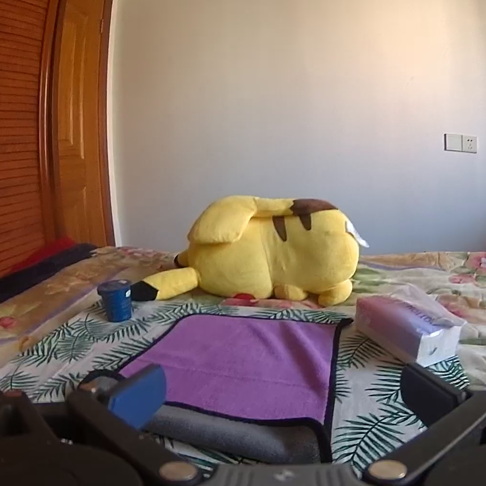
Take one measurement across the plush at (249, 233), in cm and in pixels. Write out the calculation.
Physical size ≈ 21.5 cm
Opposite edges: (248, 294), (251, 196)
Apparent size = sqrt((251 - 248)^2 + (294 - 196)^2) = 98 px
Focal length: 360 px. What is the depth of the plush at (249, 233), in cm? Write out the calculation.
Depth = focal length * physical size / apparent size = 360 * 21.5 / 98 = 79.0 cm
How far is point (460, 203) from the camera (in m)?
1.56
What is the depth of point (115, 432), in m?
0.07
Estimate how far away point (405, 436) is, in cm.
33.0
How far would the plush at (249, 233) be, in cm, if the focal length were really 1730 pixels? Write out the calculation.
Depth = focal length * physical size / apparent size = 1730 * 21.5 / 98 = 379.5 cm
